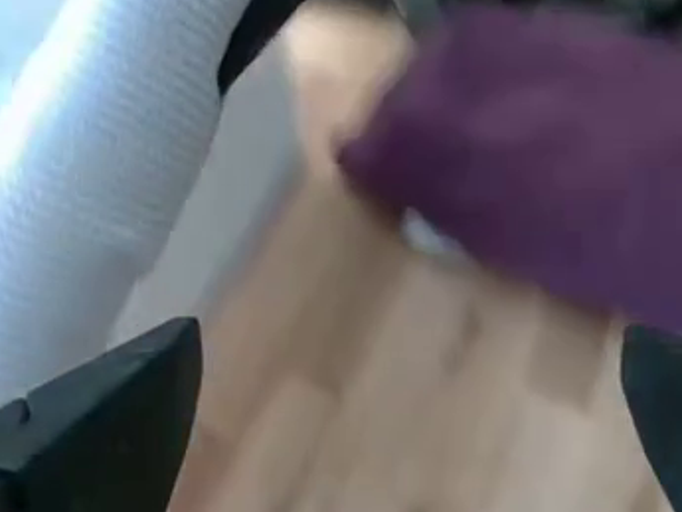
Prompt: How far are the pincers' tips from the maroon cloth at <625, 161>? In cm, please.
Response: 32.7 cm

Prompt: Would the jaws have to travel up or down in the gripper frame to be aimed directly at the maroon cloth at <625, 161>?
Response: down

